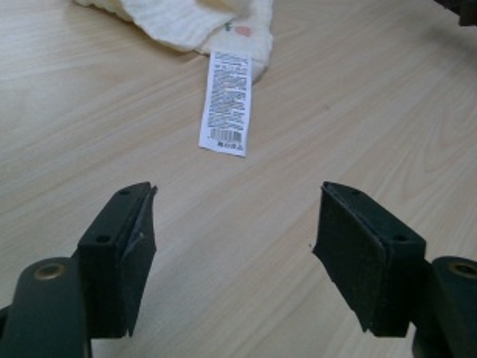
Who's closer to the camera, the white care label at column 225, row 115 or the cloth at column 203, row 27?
white care label
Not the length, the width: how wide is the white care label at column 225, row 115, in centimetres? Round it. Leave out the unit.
3
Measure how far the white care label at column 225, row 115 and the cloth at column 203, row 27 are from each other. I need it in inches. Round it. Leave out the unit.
4
